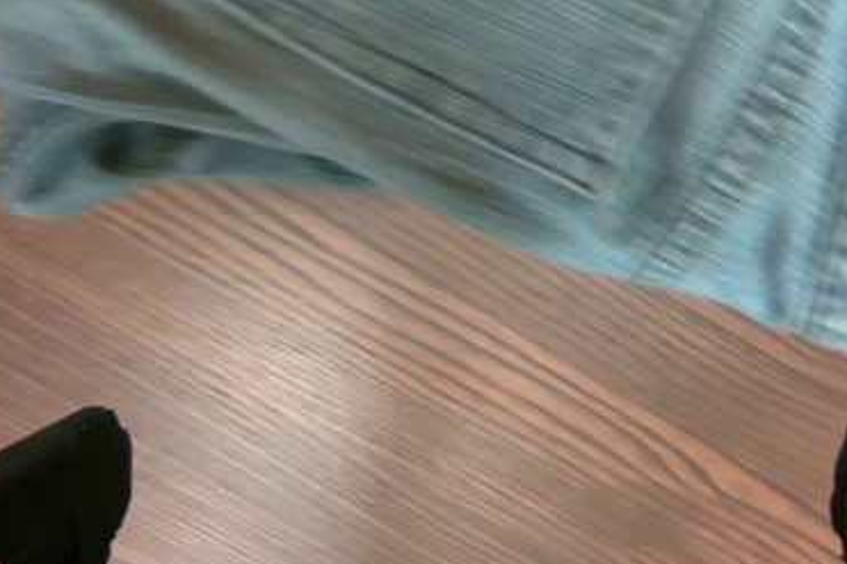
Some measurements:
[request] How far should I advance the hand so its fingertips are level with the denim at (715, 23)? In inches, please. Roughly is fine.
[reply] Approximately 6 in.
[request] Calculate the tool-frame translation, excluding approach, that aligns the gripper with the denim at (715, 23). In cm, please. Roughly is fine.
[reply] Go 7 cm right and 2 cm up.
